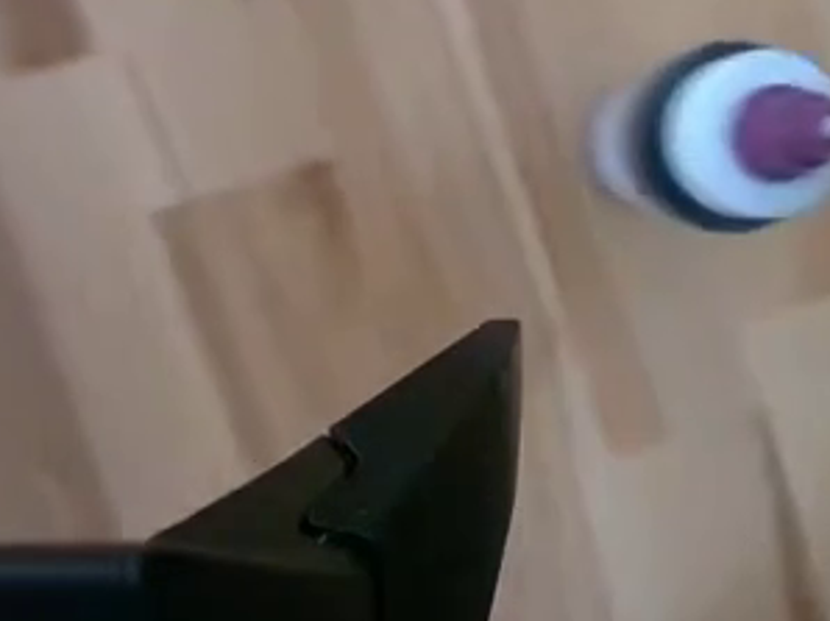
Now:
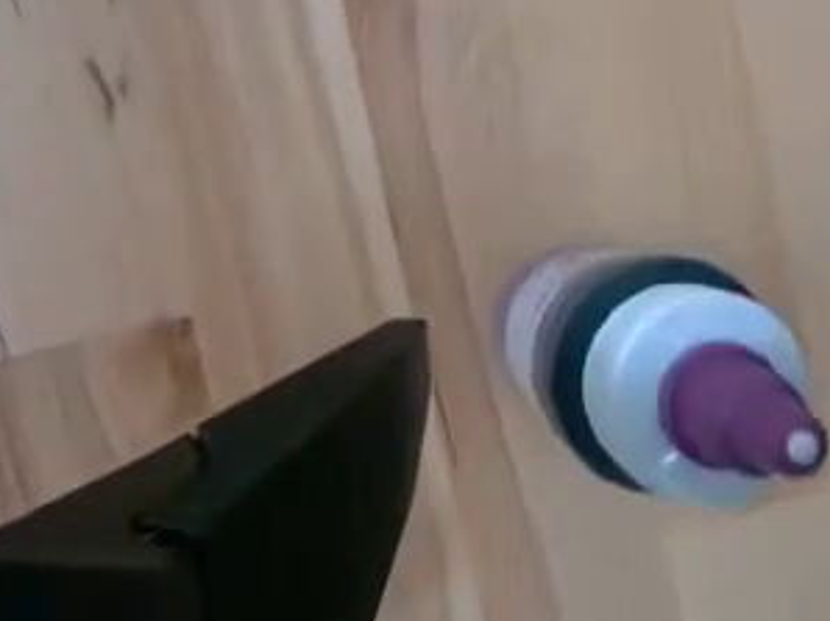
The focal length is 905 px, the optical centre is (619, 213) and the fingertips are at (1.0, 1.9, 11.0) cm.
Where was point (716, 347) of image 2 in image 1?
[766, 90]
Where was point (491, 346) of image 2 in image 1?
[576, 164]
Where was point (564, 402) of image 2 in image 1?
[651, 161]
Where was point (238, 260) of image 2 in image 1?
[362, 107]
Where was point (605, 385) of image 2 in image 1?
[679, 141]
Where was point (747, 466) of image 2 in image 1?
[802, 161]
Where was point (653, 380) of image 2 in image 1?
[717, 123]
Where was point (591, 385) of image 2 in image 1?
[668, 145]
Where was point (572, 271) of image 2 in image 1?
[642, 80]
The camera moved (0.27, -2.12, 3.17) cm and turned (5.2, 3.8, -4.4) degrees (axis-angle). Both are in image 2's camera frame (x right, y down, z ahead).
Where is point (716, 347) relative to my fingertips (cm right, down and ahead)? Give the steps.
Match in image 1: (766, 90)
Lens distortion: small
Without the rotation = (766, 90) rotated by (-5.2, -3.8, 4.4) degrees = (710, 183)
Disparity in y = 183 - 347 = -164 px
Pixels from centre = 183 - 213 = -30 px
Depth = (focal length * move down - pixels from centre * move ahead) / disparity = (905 * (-2.12) - (-30) * 3.17) / (-164) = (-1918.6 - (-95.1)) / (-164) = -1823.5 / (-164) = 11.1 cm
Right of the camera = (x - centre x) * depth / focal length = (716 - 619) * 11.1 / 905 = 1.2 cm
Down from the camera = (y - centre y) * depth / focal length = (347 - 213) * 11.1 / 905 = 1.6 cm
Offset = (right, down, depth) - fingertips = (1.2, 1.6, 11.1) - (1.0, 1.9, 11.0) = (0.2, -0.3, 0.1) cm
If I closed now, would that point be between the fingertips? yes
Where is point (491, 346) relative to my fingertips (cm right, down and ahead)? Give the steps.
Match in image 1: (576, 164)
Lens distortion: small
Without the rotation = (576, 164) rotated by (-5.2, -3.8, 4.4) degrees = (516, 241)
Disparity in y = 241 - 346 = -105 px
Pixels from centre = 241 - 213 = 28 px
Depth = (focal length * move down - pixels from centre * move ahead) / disparity = (905 * (-2.12) - 28 * 3.17) / (-105) = (-1918.6 - 88.76) / (-105) = -2007.36 / (-105) = 19.1 cm
Right of the camera = (x - centre x) * depth / focal length = (491 - 619) * 19.1 / 905 = -2.7 cm
Down from the camera = (y - centre y) * depth / focal length = (346 - 213) * 19.1 / 905 = 2.8 cm
Offset = (right, down, depth) - fingertips = (-2.7, 2.8, 19.1) - (1.0, 1.9, 11.0) = (-3.7, 0.9, 8.1) cm
If I closed now, would that point be between the fingertips? no
